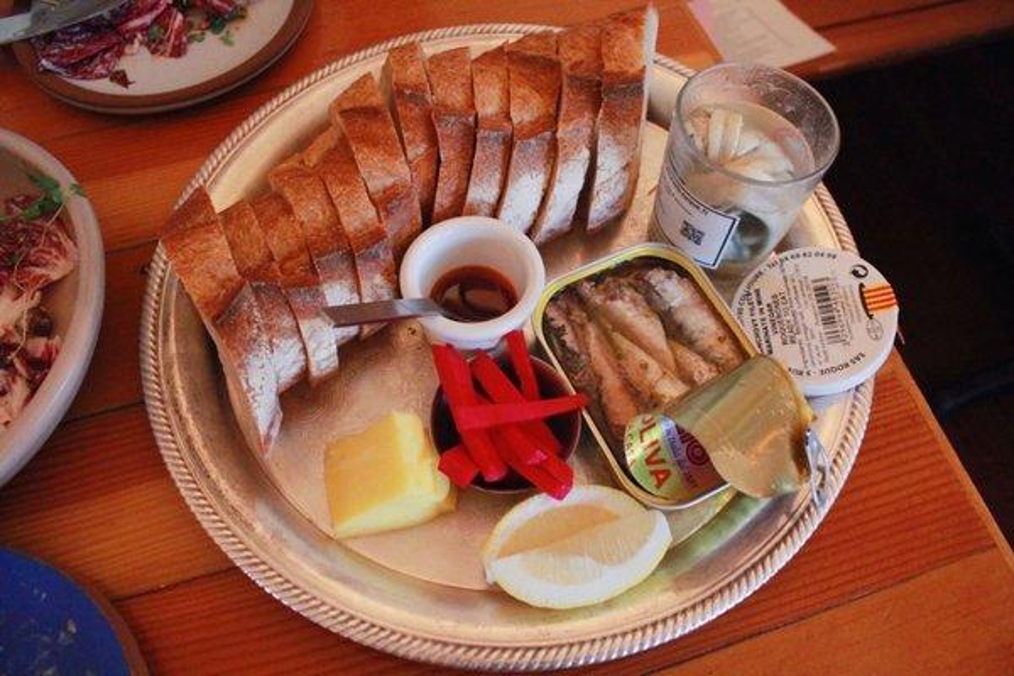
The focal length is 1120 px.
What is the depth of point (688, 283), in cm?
53.7
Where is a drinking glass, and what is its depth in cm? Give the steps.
Position in the image: (741, 163)
Opposite edges: (697, 261), (783, 71)
Span in pixels = √((783 − 697)² + (261 − 71)²) = 209 px
True span ≈ 9.9 cm
Depth = focal length × true span / span in pixels = 1120 × 9.9 / 209 = 53.1 cm
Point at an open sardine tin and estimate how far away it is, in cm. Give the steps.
Position in the image: (702, 416)
Opposite edges: (566, 274), (776, 494)
Span in pixels = √((776 − 566)² + (494 − 274)²) = 304 px
True span ≈ 13.0 cm
Depth = focal length × true span / span in pixels = 1120 × 13.0 / 304 = 47.9 cm
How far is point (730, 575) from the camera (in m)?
0.484
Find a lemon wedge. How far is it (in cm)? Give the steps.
Position in the image: (575, 548)
Opposite edges: (485, 563), (670, 531)
Span in pixels = √((670 − 485)² + (563 − 531)²) = 188 px
True span ≈ 7.9 cm
Depth = focal length × true span / span in pixels = 1120 × 7.9 / 188 = 47.1 cm
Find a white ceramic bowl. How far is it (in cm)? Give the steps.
Position in the image: (474, 252)
Opposite edges: (403, 261), (541, 289)
Span in pixels = √((541 − 403)² + (289 − 261)²) = 141 px
True span ≈ 6.7 cm
Depth = focal length × true span / span in pixels = 1120 × 6.7 / 141 = 53.2 cm
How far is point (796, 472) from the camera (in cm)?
47.3
